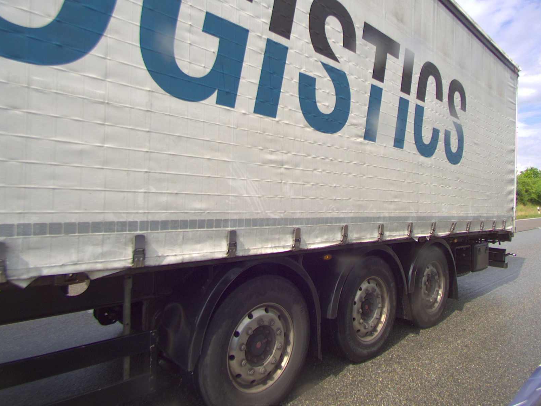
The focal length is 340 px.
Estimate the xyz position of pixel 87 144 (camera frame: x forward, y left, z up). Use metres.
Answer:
(1.58, 0.85, 0.26)

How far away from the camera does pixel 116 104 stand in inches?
65.3

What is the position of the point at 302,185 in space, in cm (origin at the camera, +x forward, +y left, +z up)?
(244, -23, 12)

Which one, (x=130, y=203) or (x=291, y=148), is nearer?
(x=130, y=203)

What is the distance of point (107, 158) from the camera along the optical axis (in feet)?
5.26

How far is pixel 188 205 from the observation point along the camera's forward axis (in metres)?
1.84

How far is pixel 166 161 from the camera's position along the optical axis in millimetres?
1729

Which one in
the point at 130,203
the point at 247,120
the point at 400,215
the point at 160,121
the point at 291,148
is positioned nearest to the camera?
the point at 130,203

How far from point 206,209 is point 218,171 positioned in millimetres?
213

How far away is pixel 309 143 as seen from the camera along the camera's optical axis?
2.53 m

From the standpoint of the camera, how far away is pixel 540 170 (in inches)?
2764

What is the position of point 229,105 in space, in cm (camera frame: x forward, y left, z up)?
(198, 24, 55)

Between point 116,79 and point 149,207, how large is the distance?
0.63m

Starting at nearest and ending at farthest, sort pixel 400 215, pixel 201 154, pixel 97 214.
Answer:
pixel 97 214
pixel 201 154
pixel 400 215

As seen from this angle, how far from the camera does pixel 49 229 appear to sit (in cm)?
143

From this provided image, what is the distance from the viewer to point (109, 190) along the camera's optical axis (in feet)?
5.17

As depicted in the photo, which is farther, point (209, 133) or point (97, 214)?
point (209, 133)

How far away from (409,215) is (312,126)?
1.49m

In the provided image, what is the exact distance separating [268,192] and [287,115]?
1.77 ft

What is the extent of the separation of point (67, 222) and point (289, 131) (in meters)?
1.46

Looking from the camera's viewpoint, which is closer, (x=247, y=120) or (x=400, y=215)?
(x=247, y=120)

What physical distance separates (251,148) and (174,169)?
1.77ft

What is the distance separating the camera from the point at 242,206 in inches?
81.8
